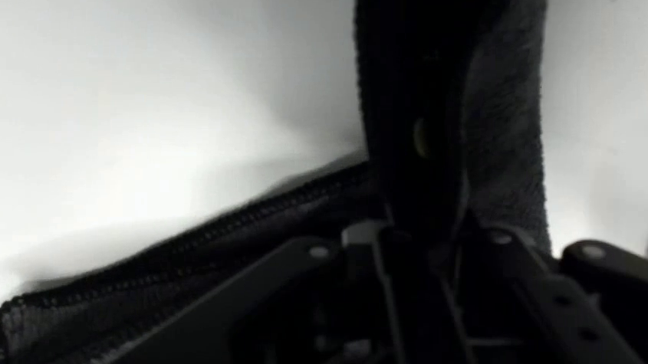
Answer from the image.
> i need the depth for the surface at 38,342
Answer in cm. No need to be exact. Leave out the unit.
19
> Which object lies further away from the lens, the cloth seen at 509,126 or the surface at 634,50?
surface at 634,50
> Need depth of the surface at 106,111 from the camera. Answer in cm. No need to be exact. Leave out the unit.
18
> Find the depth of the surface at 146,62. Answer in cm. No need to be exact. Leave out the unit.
17
